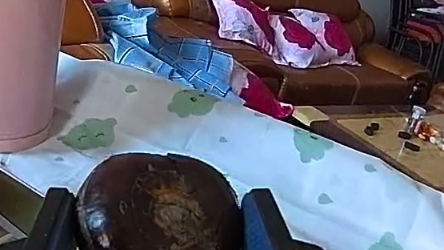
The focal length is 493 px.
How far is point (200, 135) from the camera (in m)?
0.494
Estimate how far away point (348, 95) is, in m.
2.715
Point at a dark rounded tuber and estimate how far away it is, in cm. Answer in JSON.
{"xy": [160, 228], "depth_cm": 10.5}
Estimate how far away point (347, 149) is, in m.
0.468
